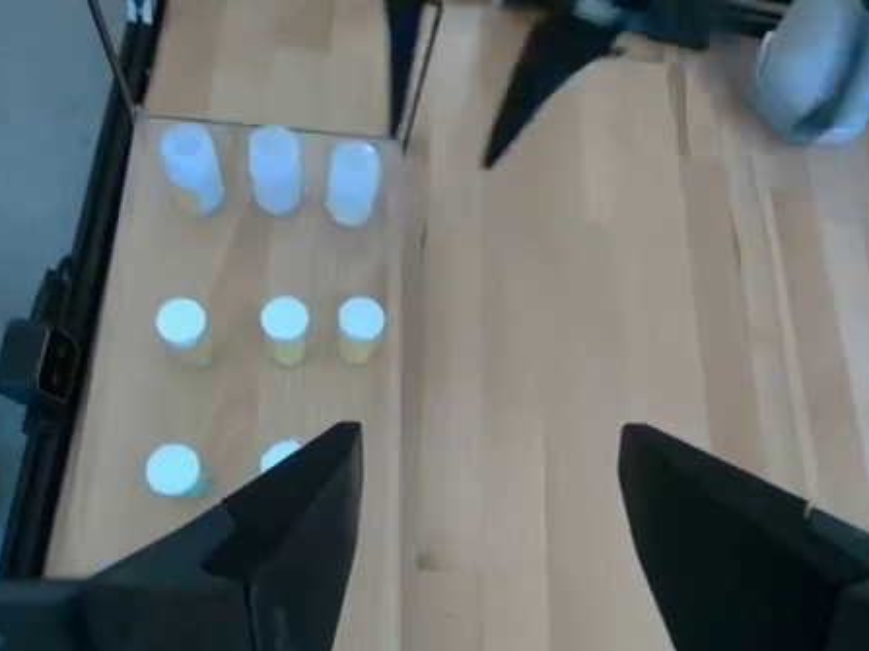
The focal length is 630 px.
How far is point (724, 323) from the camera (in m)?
0.54
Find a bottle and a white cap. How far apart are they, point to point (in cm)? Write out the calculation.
Bottle: at (189, 156), depth ~ 38.7 cm
White cap: at (181, 313), depth ~ 35.2 cm
Gap in the image plane ~ 10.0 cm
Depth gap = 38.7 - 35.2 = 3.5 cm
Distance = sqrt(gap in the image plane**2 + depth gap**2) = sqrt(10.0**2 + 3.5**2) = 10.6 cm
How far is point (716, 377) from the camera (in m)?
0.52
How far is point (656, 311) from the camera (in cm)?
53.4
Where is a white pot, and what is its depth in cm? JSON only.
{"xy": [803, 49], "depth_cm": 56.1}
